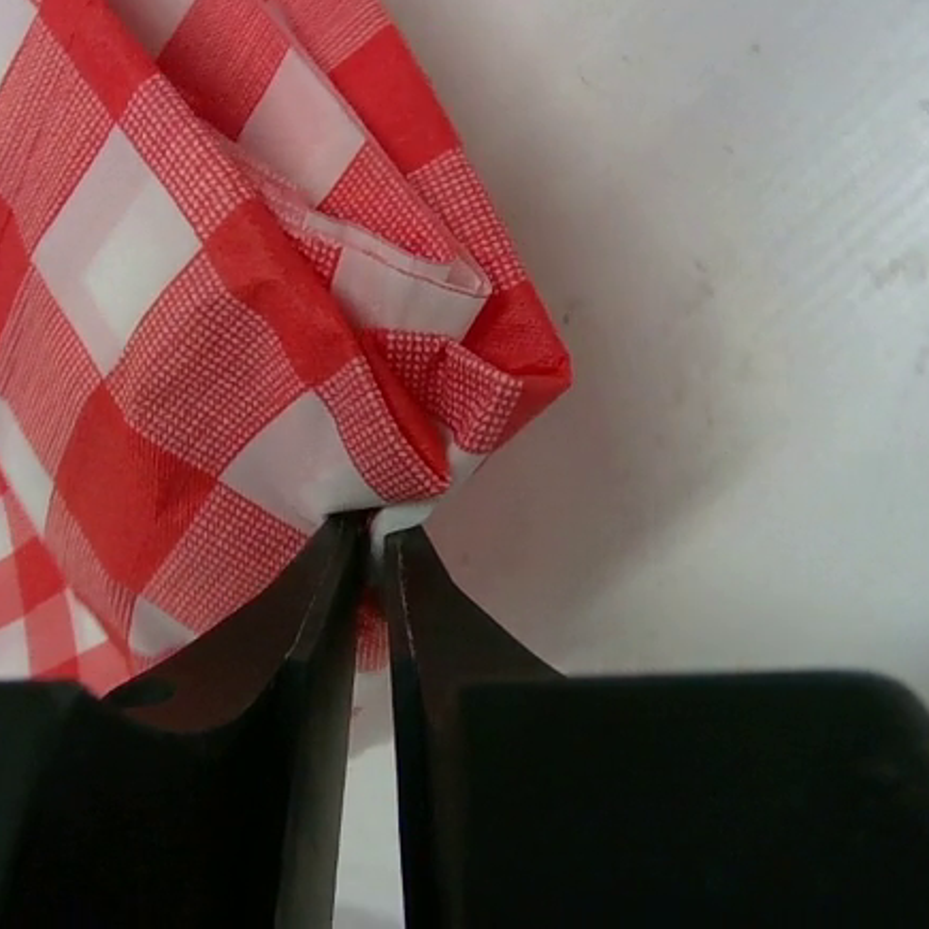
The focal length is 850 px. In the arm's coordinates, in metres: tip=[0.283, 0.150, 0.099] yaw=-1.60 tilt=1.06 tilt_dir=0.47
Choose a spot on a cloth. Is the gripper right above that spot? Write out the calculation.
Cloth: at (207, 301)
Going straight down, the gripper lands at: (373, 532)
Gap right in the picture ≈ -0.015 m
Gap up in the picture ≈ 0.040 m
Picture right, in the arm's axes = (cos(yaw), sin(yaw)) = (cos(-1.60), sin(-1.60)) = (-0.029, -1.000)
Picture up, in the arm's axes = (-sin(yaw), cos(yaw)) = (1.000, -0.029)
Move = gap right × picture right + gap up × picture up = -0.015 × (-0.029, -1.000) + 0.040 × (1.000, -0.029) = (0.040, 0.014) m
Target = tip + move = (0.283, 0.150) + (0.040, 0.014) = (0.323, 0.164) m
Length of the move = √(0.040² + 0.014²) = 0.042 m
Lined up (within 0.02 m)? 0.042 ≥ 0.02, so no
